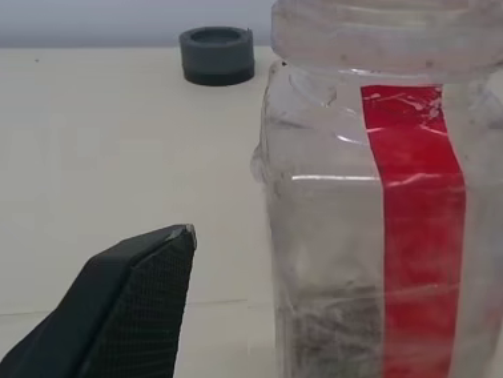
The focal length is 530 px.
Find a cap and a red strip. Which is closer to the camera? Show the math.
Cap: pixel (216, 52), depth ≈ 43.7 cm
Red strip: pixel (422, 181), depth ≈ 8.4 cm
Compare the depths: 8.4 < 43.7
Answer: red strip
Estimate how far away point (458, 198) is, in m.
0.087
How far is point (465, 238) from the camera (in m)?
0.091
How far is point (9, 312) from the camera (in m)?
0.217
